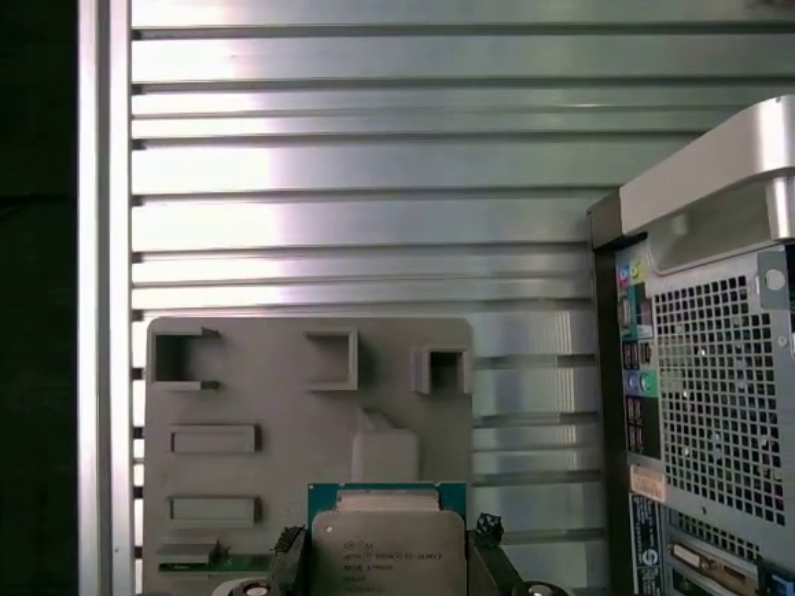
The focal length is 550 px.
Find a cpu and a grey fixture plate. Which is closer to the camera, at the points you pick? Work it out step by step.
Cpu: at (387, 576), depth ≈ 14.9 cm
Grey fixture plate: at (258, 397), depth ≈ 36.2 cm
Depths: 14.9 < 36.2
Closer to the camera: cpu
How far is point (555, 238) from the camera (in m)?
0.380
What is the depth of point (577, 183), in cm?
38.2
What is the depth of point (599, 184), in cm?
38.2
